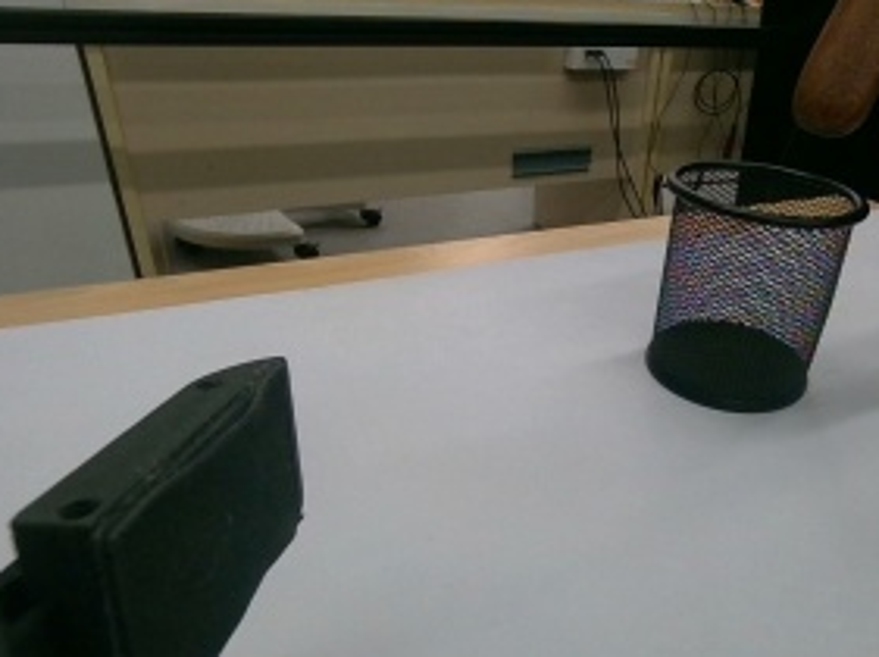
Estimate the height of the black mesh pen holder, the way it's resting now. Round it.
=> 10 centimeters.
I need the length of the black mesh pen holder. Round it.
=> 12 centimeters.
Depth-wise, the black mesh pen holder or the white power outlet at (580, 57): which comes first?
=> The black mesh pen holder.
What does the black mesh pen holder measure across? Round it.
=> 8 centimeters.
